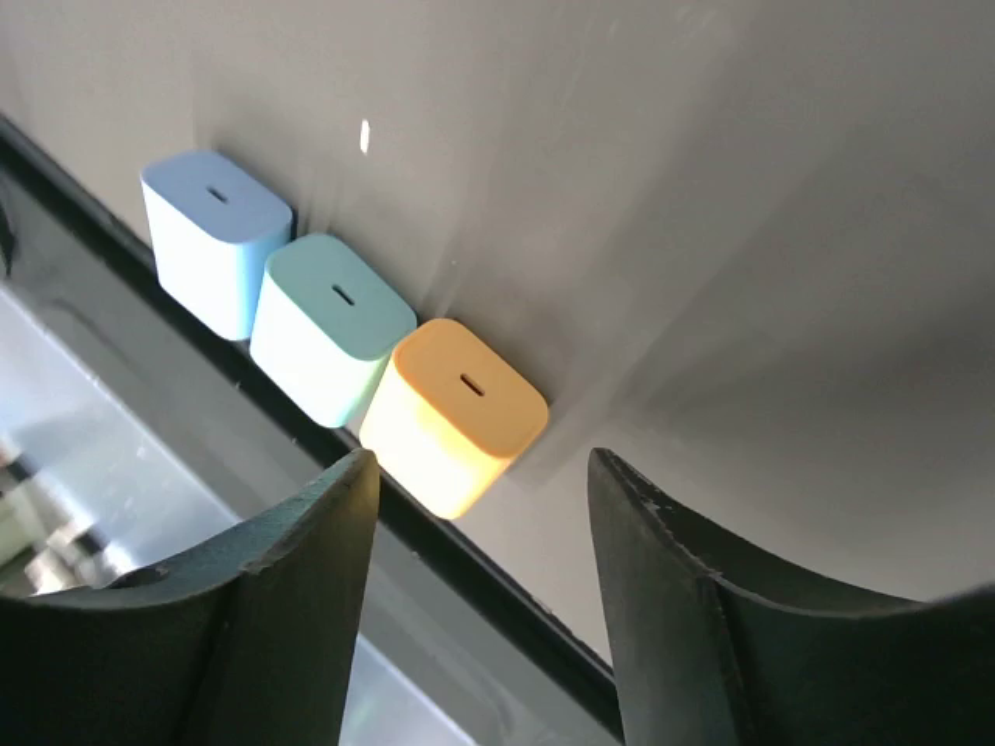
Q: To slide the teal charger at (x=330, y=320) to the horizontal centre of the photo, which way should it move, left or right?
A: Right
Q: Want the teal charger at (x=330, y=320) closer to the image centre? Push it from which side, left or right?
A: Left
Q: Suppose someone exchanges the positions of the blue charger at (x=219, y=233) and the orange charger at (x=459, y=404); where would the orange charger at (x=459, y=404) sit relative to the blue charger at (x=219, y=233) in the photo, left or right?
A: Left
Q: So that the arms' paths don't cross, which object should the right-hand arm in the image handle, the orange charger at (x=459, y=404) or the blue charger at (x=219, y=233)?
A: The orange charger
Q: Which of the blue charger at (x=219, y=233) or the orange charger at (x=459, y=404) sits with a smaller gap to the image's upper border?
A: The blue charger
